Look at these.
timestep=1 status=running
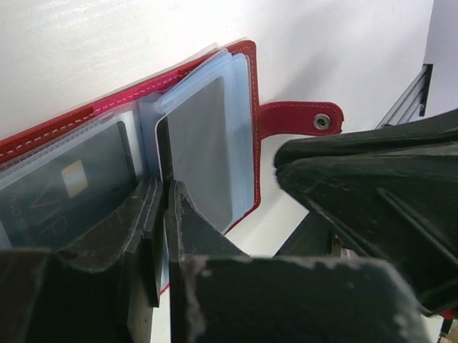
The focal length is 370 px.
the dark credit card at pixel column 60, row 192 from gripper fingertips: 2 in.
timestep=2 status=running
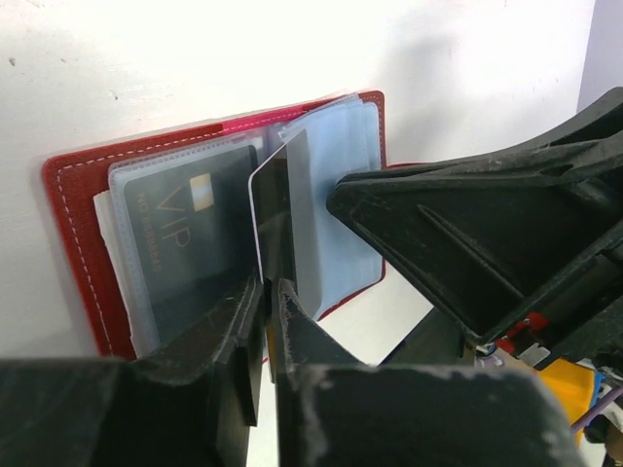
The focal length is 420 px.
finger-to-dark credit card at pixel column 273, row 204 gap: 1 in.
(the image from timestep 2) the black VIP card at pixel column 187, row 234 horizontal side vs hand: Left.
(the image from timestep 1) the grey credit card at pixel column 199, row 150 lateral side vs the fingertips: Right.
